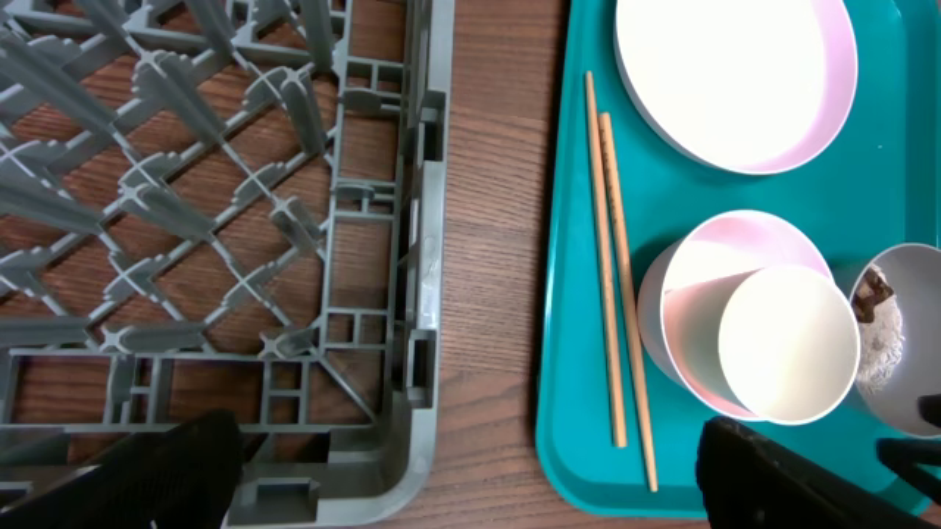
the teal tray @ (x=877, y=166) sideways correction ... Right 31.1cm
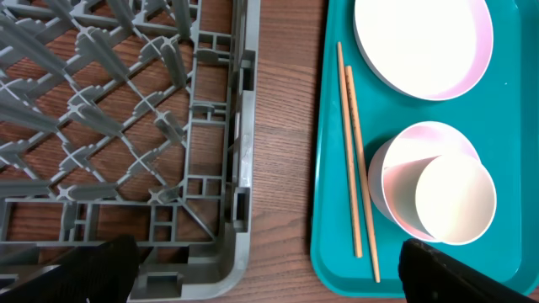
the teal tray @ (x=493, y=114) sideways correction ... Right 29.2cm
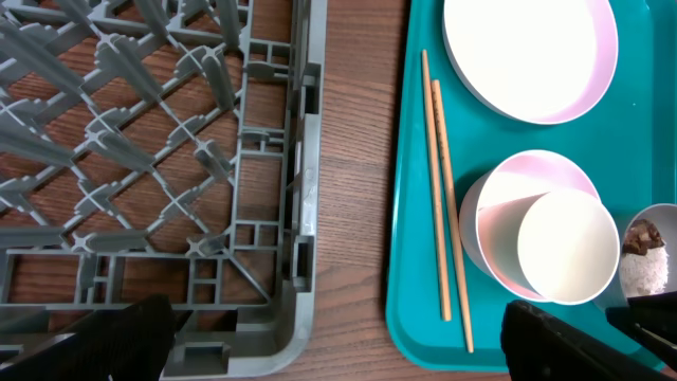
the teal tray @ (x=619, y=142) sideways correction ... Right 29.3cm
